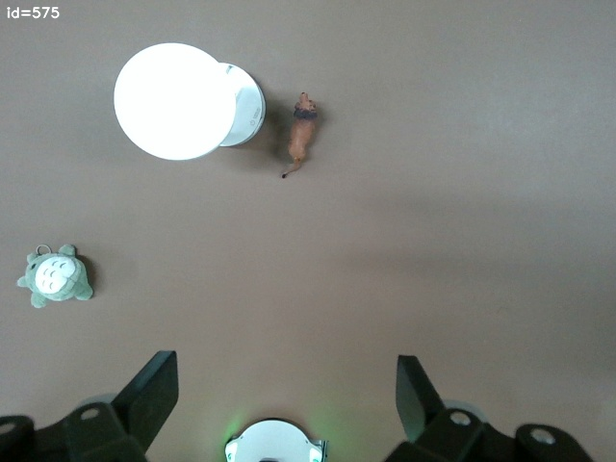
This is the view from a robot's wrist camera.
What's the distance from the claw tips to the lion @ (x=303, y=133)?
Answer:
0.417 m
